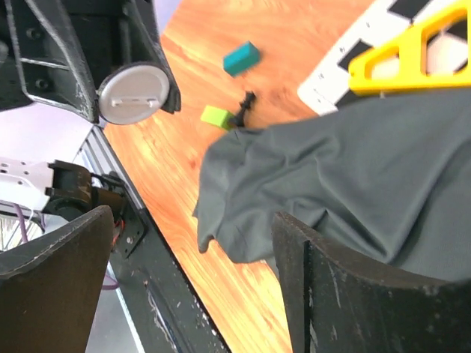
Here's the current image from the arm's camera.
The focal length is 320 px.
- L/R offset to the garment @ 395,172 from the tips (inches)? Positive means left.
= -6.4
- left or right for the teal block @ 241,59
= right
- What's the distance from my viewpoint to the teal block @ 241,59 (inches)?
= 18.5
